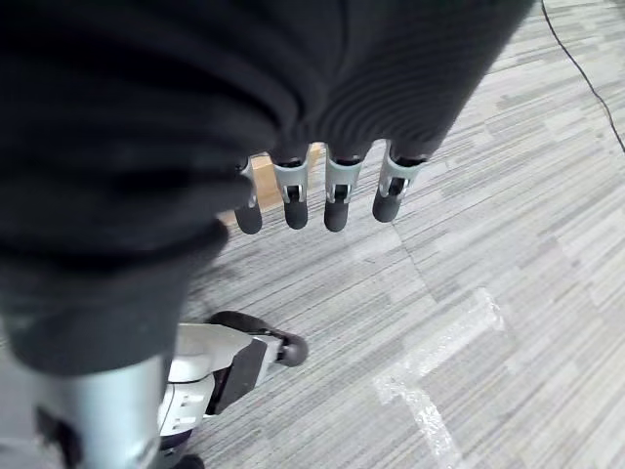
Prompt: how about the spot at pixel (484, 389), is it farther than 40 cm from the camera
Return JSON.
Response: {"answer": true}

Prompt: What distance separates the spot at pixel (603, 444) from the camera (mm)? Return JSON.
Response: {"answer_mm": 767}

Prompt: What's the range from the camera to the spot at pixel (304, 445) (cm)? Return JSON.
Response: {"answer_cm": 57.4}

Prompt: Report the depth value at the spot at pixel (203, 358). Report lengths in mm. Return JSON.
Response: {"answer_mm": 349}

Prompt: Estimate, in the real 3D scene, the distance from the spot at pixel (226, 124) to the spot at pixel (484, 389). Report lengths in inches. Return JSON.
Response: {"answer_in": 33.6}

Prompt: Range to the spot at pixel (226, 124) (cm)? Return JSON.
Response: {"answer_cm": 6.2}

